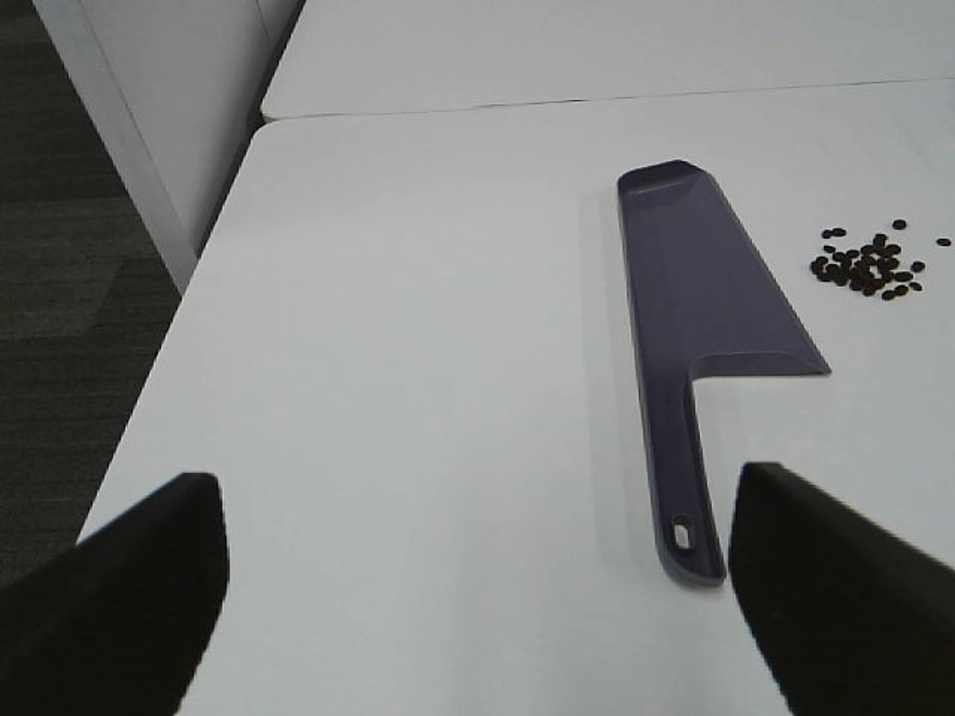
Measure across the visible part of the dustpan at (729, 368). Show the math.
Actual span ≈ 11.5 cm
Edges: (637, 380), (822, 358)
Span in the image = √((822 - 637)² + (380 - 358)²) = 186 px
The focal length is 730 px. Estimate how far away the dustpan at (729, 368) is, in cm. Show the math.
Depth = focal length · actual span / span in the image = 730 · 11.5 / 186 = 45.1 cm
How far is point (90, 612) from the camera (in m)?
0.08
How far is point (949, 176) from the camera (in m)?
0.56
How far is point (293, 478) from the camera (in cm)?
41.8
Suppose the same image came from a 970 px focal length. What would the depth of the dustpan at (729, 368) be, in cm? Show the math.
Depth = focal length · actual span / span in the image = 970 · 11.5 / 186 = 60.0 cm
